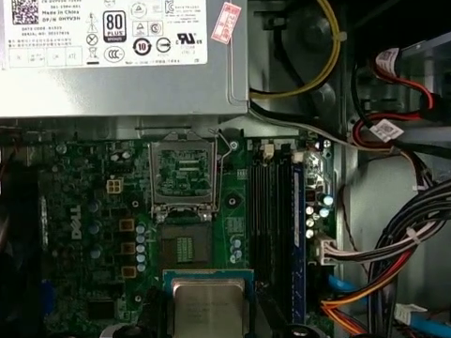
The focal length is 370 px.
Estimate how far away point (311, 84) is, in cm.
24.0
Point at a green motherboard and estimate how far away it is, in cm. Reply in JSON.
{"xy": [90, 200], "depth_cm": 28.6}
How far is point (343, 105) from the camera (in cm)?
29.5
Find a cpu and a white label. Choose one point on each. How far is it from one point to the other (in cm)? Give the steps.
Cpu: at (209, 315), depth ~ 15.0 cm
White label: at (96, 38), depth ~ 14.3 cm
Offset in the image plane ~ 11.8 cm
Depth offset = 15.0 - 14.3 = 0.7 cm
Total distance = sqrt(offset in the image plane**2 + depth offset**2) = sqrt(11.8**2 + 0.7**2) = 11.8 cm
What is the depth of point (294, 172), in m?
0.27
